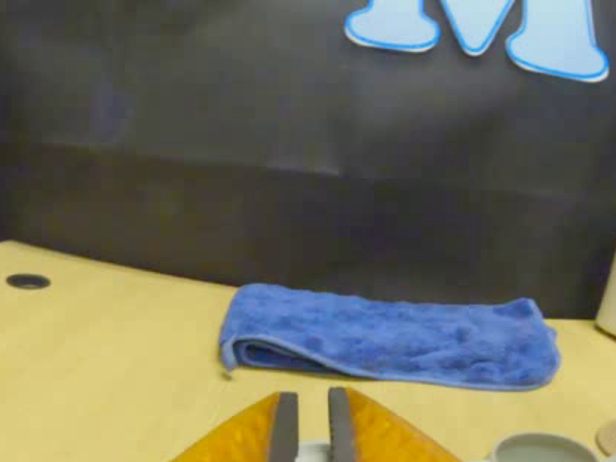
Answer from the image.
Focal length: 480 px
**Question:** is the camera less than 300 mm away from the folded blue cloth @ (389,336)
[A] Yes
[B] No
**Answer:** B

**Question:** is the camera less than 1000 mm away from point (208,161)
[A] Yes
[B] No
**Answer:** A

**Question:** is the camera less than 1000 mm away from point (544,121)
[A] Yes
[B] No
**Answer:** A

